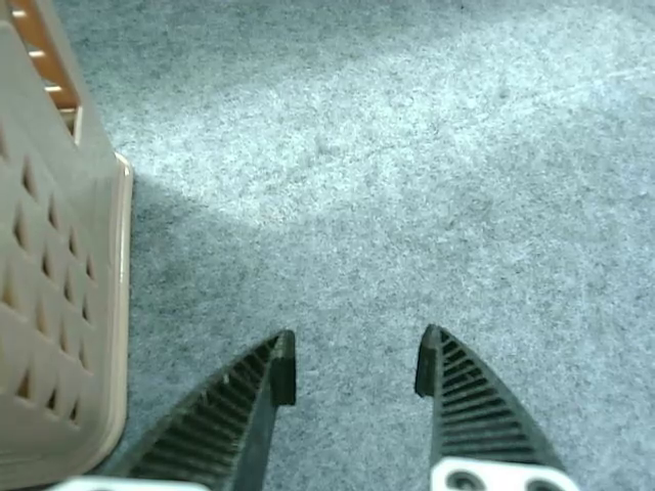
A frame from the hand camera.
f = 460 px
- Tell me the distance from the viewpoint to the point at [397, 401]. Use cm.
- 20.6 centimeters
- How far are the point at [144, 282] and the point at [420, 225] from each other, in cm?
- 14.2 centimeters
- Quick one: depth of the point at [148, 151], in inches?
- 10.1 inches
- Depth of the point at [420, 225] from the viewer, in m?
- 0.249 meters
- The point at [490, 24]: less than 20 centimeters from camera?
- no
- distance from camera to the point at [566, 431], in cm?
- 20.3 centimeters
